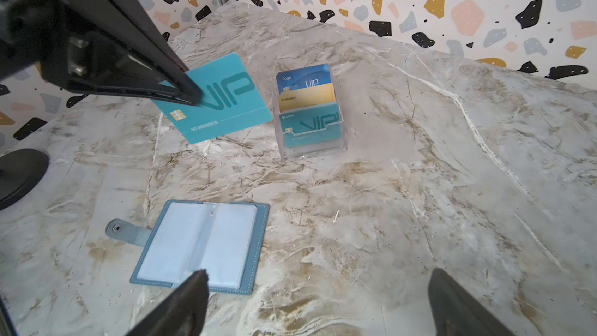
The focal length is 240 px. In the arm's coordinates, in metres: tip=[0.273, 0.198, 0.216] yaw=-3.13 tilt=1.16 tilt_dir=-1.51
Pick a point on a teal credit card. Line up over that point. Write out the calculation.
Teal credit card: at (220, 99)
Where the gripper would land: (338, 327)
Error right in the image ≈ -0.074 m
Error up in the image ≈ 0.121 m
Image right, in the arm's axes = (cos(yaw), sin(yaw)) = (cos(-3.13), sin(-3.13)) = (-1.000, -0.012)
Image up, in the arm's axes = (-sin(yaw), cos(yaw)) = (0.012, -1.000)
Move = error right * image right + error up * image up = -0.074 * (-1.000, -0.012) + 0.121 * (0.012, -1.000) = (0.075, -0.120) m
New position = tip + move = (0.273, 0.198) + (0.075, -0.120) = (0.348, 0.078) m
Distance to move = sqrt(0.075^2 + (-0.120)^2) = 0.142 m
Lined up to begin with (within 0.02 m)? 0.142 >= 0.02, so no
